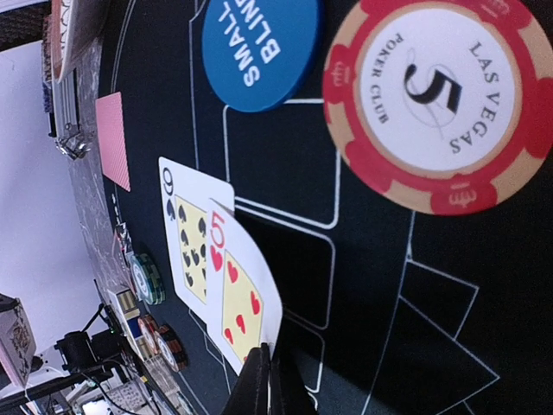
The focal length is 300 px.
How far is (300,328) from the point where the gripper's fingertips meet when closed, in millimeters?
15

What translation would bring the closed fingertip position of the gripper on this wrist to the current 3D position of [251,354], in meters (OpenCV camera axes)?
(-0.006, -0.007, -0.011)

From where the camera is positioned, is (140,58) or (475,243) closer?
(475,243)

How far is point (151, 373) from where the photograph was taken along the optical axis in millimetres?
426

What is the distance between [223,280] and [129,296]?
245 millimetres

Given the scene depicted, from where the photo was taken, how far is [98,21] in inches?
6.51

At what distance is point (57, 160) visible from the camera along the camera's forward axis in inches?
22.37

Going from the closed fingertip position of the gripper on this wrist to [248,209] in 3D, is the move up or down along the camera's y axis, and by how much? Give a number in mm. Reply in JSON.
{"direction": "up", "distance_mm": 51}

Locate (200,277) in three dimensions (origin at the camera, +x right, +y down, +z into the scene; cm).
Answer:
(-3.4, 3.4, 14.2)

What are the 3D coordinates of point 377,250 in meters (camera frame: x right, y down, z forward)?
(0.026, 0.010, 0.067)

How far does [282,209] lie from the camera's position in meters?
0.088

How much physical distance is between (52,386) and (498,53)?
42.10 inches

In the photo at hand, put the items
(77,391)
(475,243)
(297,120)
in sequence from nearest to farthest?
(475,243), (297,120), (77,391)

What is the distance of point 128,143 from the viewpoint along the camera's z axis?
17.8cm

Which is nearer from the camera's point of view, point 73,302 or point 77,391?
point 73,302

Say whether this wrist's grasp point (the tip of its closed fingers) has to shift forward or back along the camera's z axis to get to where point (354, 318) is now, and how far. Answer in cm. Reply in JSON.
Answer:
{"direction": "back", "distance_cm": 1.7}

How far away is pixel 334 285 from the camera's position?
8.0 cm

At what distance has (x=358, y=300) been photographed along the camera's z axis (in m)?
0.075

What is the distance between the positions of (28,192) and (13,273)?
0.213 m

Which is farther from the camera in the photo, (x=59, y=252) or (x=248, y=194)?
(x=59, y=252)

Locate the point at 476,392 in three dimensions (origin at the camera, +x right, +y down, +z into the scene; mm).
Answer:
(53, 47, 52)

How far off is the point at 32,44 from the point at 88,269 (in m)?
0.584

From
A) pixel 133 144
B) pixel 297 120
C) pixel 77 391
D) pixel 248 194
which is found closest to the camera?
pixel 297 120

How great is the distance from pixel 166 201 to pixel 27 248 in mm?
679

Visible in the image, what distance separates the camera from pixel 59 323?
0.641 metres

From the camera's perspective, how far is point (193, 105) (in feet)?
0.359

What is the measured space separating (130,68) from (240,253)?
13.5cm
